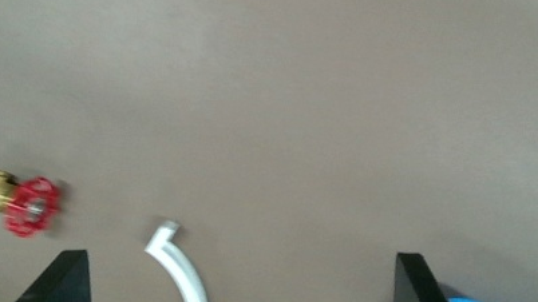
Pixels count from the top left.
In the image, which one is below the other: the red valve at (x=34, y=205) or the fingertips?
the fingertips
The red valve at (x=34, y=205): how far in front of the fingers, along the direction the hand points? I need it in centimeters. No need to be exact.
26
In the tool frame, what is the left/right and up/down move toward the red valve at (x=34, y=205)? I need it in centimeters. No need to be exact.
left by 19 and down by 6
